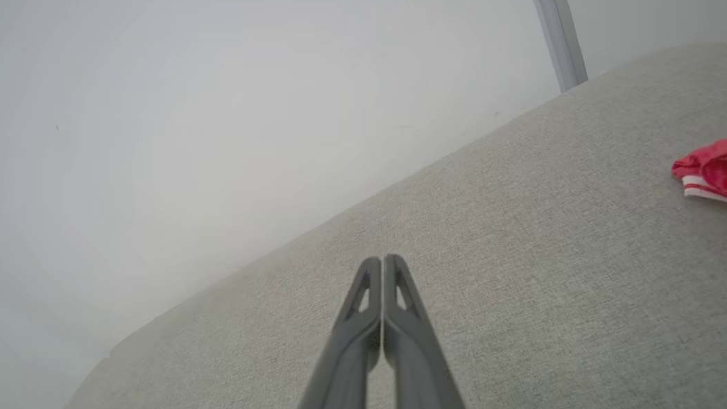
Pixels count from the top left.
Could you estimate how far pixel (274, 391) is from the camera? -> 10.9 inches
Where along the depth axis is pixel (37, 67), counting from the camera? -> 19.9 inches
Pixel (438, 1) — depth? -> 19.8 inches
